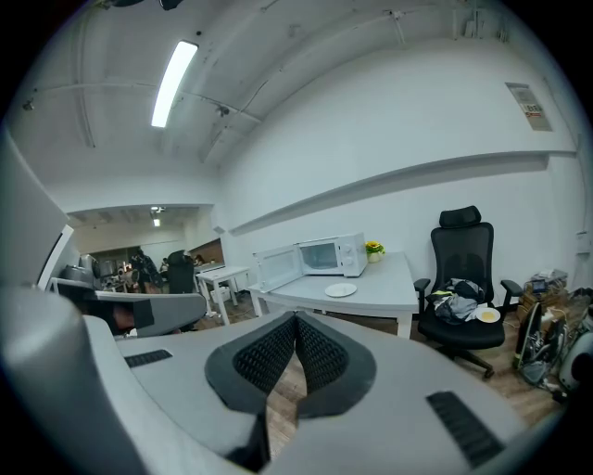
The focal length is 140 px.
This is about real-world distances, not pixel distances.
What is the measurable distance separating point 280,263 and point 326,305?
42.8 cm

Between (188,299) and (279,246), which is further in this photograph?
(279,246)

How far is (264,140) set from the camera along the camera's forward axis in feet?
6.266

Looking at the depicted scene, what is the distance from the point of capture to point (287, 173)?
5.624 feet

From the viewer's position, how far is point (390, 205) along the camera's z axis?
1.191 meters

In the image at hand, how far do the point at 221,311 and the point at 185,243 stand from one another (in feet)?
16.855

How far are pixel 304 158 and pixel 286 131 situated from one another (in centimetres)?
56.7

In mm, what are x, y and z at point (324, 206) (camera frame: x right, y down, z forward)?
(331, -406, 1628)

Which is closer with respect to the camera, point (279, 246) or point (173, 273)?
point (173, 273)

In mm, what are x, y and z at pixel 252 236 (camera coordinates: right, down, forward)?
(-831, -82, 2545)

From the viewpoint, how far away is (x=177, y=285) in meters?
1.244

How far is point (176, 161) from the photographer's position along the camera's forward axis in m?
2.119

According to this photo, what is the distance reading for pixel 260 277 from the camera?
31.52 inches

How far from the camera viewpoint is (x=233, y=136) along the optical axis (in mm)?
2159

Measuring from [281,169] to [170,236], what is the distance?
554.8 centimetres

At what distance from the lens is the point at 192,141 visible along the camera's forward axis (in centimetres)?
206.2

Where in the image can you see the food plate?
[488,315]

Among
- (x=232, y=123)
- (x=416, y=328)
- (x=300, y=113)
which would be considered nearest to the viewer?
(x=416, y=328)
